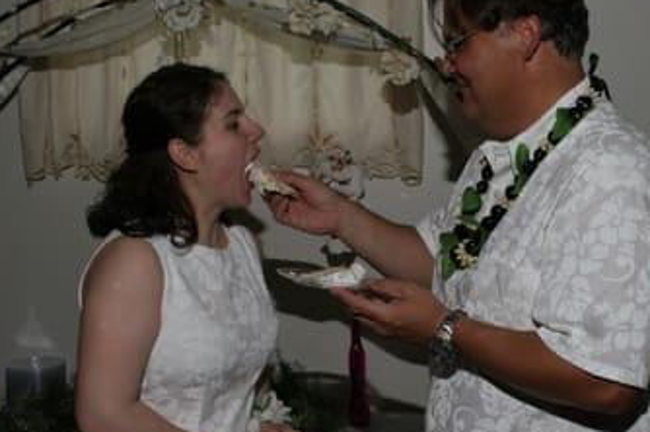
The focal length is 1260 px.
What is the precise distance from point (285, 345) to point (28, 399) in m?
0.71

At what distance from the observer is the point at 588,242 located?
176 centimetres

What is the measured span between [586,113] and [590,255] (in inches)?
11.0

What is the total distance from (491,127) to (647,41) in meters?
1.43

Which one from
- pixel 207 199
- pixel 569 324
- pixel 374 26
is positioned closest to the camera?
pixel 569 324

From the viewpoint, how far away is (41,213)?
3.51 metres

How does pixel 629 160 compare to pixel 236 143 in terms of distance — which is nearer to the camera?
pixel 629 160

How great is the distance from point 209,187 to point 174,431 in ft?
1.40

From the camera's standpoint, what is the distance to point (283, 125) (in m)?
3.31

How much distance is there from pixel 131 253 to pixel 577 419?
751mm

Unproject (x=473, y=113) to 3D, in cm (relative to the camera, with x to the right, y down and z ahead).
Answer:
(24, -17, 207)

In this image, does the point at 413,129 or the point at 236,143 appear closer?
the point at 236,143

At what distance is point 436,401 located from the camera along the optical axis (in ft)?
6.63

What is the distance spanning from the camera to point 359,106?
3.31 m

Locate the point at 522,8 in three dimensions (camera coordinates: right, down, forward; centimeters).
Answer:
(30, -31, 192)

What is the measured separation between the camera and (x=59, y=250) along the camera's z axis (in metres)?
3.52

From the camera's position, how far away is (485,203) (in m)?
2.10

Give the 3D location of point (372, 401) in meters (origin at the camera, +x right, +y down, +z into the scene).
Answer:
(0.13, 0.51, 3.44)

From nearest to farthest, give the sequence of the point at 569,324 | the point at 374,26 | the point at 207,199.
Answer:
1. the point at 569,324
2. the point at 207,199
3. the point at 374,26

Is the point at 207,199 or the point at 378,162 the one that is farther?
the point at 378,162

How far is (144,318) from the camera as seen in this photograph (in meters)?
2.02

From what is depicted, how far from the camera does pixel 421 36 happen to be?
327 cm

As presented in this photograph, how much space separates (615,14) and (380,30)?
67cm
